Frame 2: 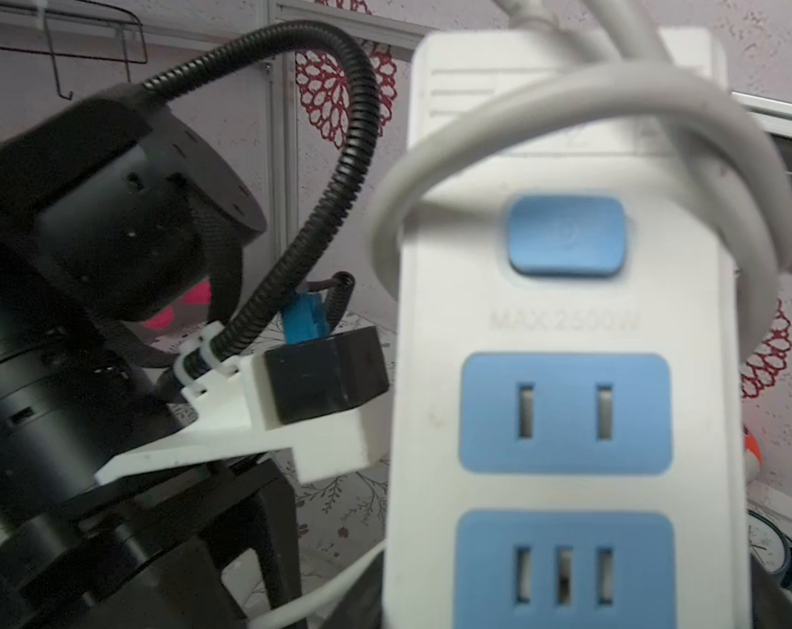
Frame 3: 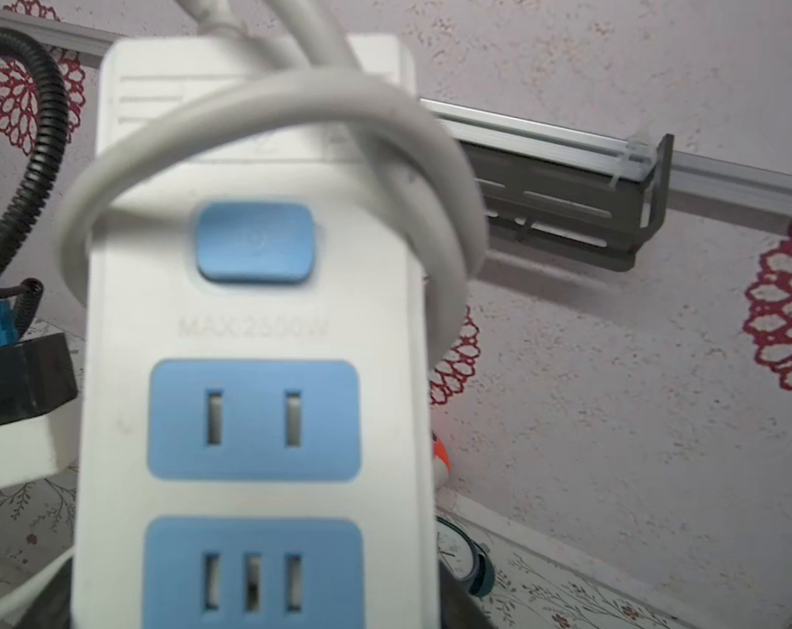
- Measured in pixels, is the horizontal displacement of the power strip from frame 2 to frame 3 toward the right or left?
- left
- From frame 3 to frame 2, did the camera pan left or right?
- left
